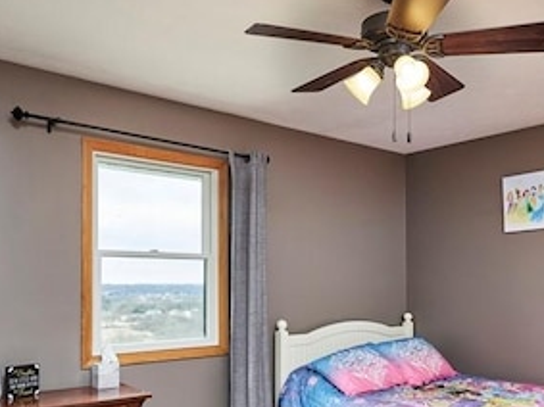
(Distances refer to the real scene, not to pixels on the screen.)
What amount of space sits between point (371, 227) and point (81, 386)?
8.44 feet

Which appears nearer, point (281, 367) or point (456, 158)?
point (281, 367)

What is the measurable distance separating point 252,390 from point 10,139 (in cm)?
201

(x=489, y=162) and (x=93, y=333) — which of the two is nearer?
(x=93, y=333)

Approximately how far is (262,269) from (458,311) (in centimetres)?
175

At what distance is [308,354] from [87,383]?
150 cm

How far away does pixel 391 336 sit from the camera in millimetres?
4565

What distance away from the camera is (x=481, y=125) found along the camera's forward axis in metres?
4.19

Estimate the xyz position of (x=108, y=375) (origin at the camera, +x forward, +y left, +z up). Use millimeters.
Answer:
(3151, 874, -938)

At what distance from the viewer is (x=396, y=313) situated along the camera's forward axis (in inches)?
192

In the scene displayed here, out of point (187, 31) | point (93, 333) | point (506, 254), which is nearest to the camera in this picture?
point (187, 31)

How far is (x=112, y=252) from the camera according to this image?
3517 mm

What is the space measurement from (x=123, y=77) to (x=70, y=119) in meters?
0.38

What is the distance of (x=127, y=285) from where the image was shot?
11.8ft

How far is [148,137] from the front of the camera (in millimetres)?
3654

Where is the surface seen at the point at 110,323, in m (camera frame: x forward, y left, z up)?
(3.48, 0.94, -0.72)

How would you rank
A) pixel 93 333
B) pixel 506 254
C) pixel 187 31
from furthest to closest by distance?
pixel 506 254, pixel 93 333, pixel 187 31

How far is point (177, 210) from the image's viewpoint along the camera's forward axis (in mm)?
3857

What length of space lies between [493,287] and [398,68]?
105 inches

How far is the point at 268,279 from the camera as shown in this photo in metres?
4.06

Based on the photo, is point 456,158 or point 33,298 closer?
point 33,298

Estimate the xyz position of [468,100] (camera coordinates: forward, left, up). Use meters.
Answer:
(3.64, -1.22, 0.62)

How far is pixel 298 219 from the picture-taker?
4.32m
